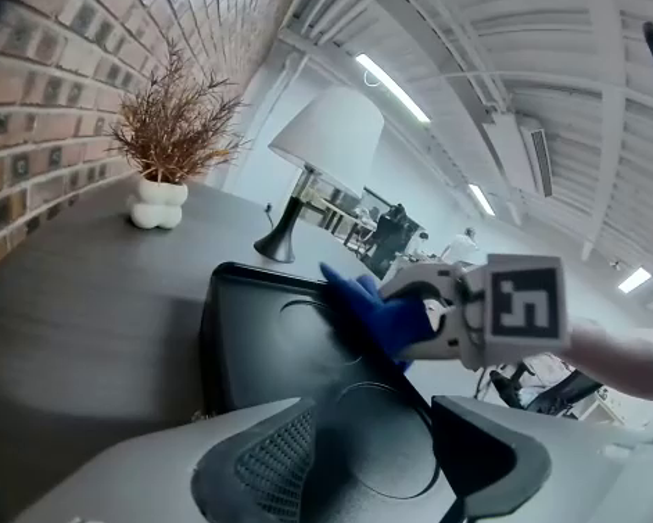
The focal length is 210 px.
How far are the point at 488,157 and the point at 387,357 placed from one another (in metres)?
3.693

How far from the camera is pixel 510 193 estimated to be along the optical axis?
2855 mm

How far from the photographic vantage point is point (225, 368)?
121 millimetres

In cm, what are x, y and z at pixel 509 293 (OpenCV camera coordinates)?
(13.6, 2.1, 11.9)

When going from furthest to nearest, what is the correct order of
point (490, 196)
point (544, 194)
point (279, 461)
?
point (490, 196) > point (544, 194) > point (279, 461)

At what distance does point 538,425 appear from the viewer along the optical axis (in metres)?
0.039

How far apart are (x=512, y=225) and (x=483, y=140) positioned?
2307 millimetres

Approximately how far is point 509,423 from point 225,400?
5.74 inches

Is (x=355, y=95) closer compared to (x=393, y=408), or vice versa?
(x=393, y=408)

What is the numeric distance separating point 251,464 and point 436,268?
214mm

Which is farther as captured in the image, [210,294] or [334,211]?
[334,211]

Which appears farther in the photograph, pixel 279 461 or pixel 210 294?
pixel 210 294

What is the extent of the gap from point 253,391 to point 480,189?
14.974 ft

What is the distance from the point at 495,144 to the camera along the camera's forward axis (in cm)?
205.8

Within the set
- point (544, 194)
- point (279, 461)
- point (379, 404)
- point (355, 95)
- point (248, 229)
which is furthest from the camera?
point (544, 194)

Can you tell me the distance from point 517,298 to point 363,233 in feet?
11.917

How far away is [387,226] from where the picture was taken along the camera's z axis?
2.357 m

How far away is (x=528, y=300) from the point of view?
0.346 feet

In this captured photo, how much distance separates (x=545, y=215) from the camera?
2723 mm

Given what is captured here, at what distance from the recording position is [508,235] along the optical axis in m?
3.390

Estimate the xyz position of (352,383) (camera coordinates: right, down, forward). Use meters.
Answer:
(0.018, 0.093, 0.142)

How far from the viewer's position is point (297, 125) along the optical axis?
1.160 ft

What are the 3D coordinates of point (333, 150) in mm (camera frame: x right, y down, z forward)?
(7, -193, 351)
